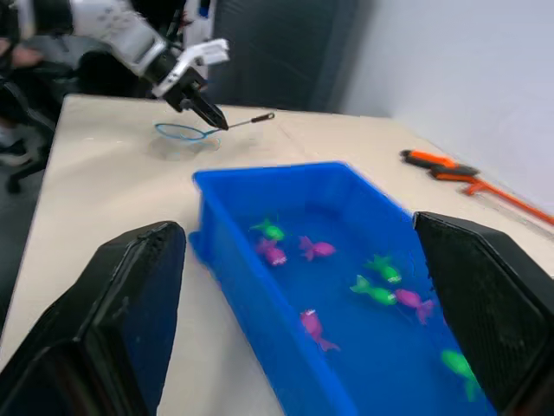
The surface at [289, 320] has a depth from the camera of 20.8cm.
Of the surface at [202, 45] and the surface at [91, 275], the one in front from the camera's view is the surface at [91, 275].
The nearer to the camera, of the surface at [220, 43] and the surface at [129, 274], is the surface at [129, 274].
Straight-line distance, the surface at [289, 320] to the surface at [220, 43]: 39.6cm.
Along the camera's viewing axis, the surface at [99, 34] is 40.4cm out.
Relative to the camera, the surface at [27, 34] sits at a depth of 36.7cm.
